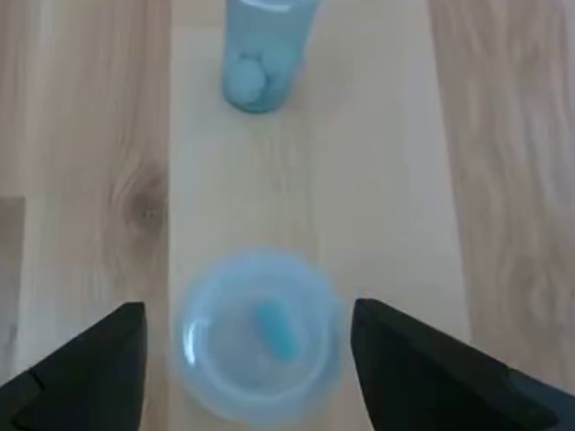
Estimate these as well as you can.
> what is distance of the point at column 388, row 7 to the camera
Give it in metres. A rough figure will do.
Approx. 0.19 metres.
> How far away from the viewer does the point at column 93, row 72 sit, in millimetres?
Approx. 170 millimetres.
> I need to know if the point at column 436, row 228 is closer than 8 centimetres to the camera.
No.
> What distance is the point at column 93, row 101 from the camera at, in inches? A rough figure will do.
Approx. 7 inches.
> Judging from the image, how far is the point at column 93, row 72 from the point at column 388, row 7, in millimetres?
Approx. 102 millimetres.
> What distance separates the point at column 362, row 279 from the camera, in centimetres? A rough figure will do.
Approx. 17 centimetres.
